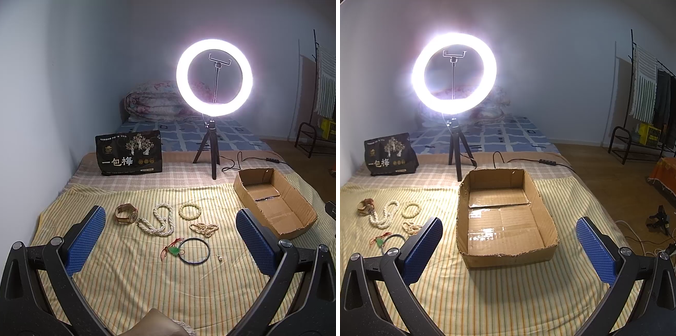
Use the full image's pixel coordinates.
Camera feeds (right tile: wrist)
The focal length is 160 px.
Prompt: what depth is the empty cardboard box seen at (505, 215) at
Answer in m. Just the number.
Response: 0.367

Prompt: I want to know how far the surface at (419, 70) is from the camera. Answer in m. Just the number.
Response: 0.362

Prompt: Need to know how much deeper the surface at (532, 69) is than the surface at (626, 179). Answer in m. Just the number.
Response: 0.258

